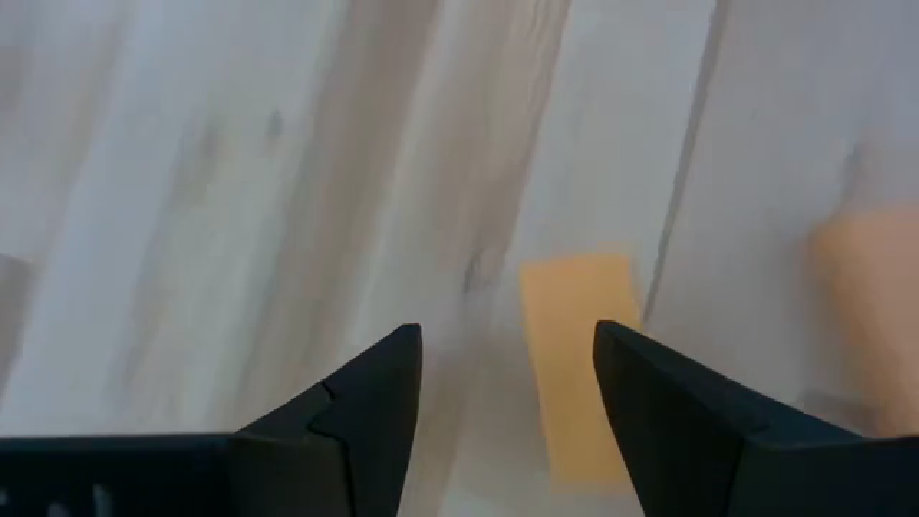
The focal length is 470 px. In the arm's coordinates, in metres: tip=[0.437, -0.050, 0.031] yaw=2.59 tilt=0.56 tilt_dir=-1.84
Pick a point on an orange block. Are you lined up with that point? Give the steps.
Orange block: at (576, 365)
Going straight down, the gripper lands at: (518, 346)
Gap right in the picture: about 0.017 m
Gap up in the picture: about -0.006 m
Picture right, in the arm's axes = (cos(yaw), sin(yaw)) = (cos(2.59), sin(2.59)) = (-0.852, 0.524)
Picture up, in the arm's axes = (-sin(yaw), cos(yaw)) = (-0.524, -0.852)
Move = gap right * picture right + gap up * picture up = 0.017 * (-0.852, 0.524) + (-0.006) * (-0.524, -0.852) = (-0.011, 0.014) m
Goal = tip + move = (0.437, -0.050) + (-0.011, 0.014) = (0.426, -0.036) m
Distance to move = sqrt((-0.011)^2 + 0.014^2) = 0.018 m
Lined up (within 0.02 m)? 0.018 < 0.02, so yes
